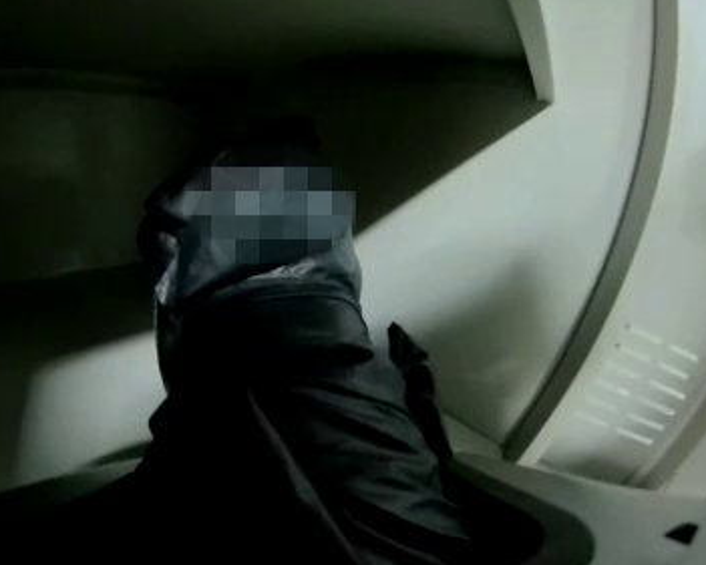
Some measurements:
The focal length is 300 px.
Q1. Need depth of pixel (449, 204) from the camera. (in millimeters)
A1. 186mm

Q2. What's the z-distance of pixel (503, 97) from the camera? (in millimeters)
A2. 151mm

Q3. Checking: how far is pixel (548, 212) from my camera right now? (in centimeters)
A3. 16.0cm

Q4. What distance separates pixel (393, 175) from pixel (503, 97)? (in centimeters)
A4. 8.2cm

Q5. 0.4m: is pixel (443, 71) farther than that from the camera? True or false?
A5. false

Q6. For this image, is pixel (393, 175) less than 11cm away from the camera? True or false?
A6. false

